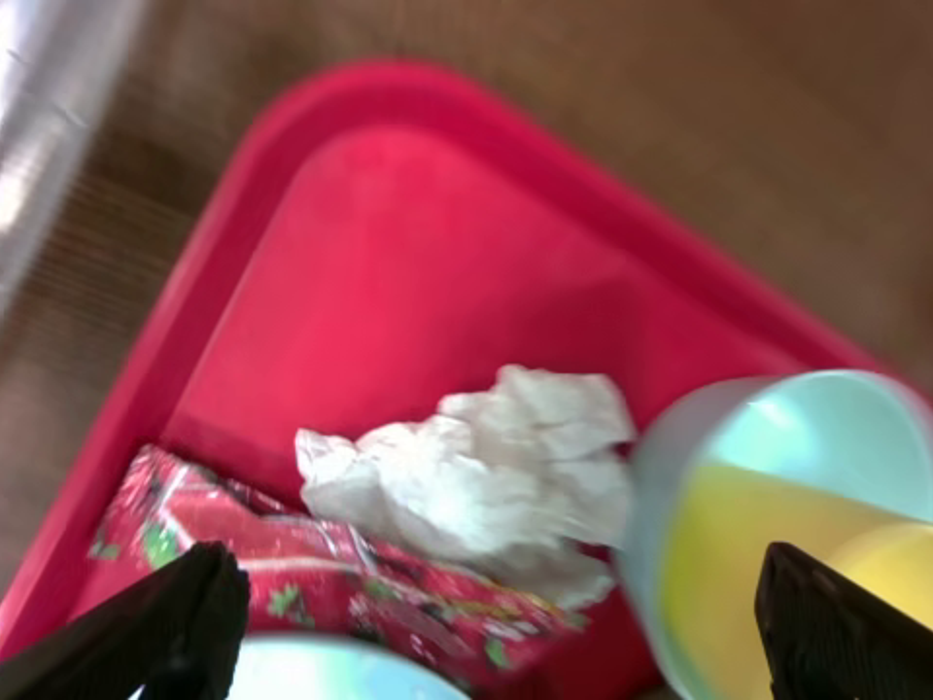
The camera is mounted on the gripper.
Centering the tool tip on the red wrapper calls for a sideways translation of 4.6 cm left.
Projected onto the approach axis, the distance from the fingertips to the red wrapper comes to 6.2 cm.
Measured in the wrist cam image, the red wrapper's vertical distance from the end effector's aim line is 6.7 cm down.
